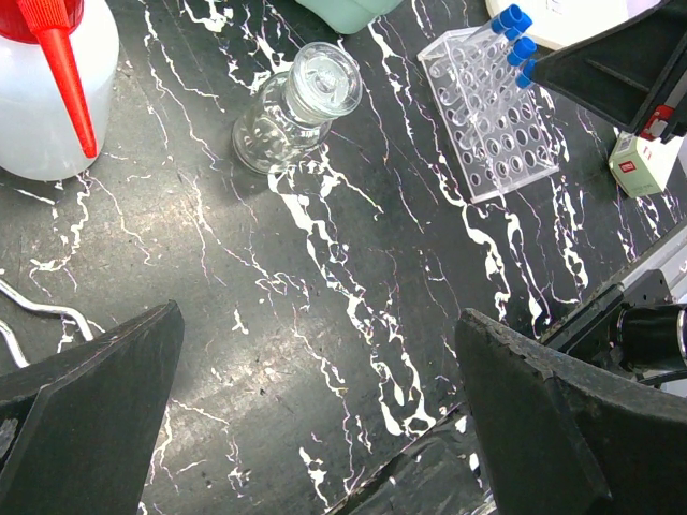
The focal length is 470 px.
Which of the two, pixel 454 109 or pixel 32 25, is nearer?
pixel 32 25

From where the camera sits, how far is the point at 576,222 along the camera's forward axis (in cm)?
46.6

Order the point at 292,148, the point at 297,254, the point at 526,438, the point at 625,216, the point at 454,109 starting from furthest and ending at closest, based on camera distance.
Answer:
the point at 625,216 > the point at 454,109 > the point at 297,254 > the point at 292,148 > the point at 526,438

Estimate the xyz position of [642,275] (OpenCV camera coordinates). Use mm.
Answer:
(320, 19, 507)

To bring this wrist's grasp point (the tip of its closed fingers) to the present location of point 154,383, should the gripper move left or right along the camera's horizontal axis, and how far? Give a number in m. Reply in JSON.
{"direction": "left", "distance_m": 0.043}

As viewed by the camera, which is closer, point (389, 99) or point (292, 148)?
point (292, 148)

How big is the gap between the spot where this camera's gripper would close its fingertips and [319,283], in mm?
160

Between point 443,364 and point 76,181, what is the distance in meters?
0.274

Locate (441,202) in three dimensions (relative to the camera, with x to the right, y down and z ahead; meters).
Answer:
(0.078, -0.044, 0.376)

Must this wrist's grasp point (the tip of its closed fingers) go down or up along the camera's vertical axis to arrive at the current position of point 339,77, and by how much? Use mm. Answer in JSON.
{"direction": "up", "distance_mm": 109}

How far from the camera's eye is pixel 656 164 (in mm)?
490

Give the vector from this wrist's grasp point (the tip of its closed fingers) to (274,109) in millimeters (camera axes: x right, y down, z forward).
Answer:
(-28, -97, 96)

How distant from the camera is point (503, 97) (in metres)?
0.428

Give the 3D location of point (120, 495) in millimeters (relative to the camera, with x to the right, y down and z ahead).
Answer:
(-52, 55, 104)

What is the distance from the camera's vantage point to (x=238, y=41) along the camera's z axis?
0.304 metres

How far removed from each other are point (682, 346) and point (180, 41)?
18.13 inches

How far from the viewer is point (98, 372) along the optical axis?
0.093m

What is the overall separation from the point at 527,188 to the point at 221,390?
326 millimetres

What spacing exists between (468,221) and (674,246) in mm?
330

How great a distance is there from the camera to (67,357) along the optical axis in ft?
0.315

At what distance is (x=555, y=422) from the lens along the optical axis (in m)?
0.087

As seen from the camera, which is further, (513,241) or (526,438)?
(513,241)

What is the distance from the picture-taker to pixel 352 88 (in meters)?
0.235

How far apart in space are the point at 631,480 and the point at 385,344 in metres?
0.264

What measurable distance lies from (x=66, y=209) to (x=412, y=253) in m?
0.231

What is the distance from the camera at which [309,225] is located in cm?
31.1

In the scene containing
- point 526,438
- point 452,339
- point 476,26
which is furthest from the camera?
point 476,26
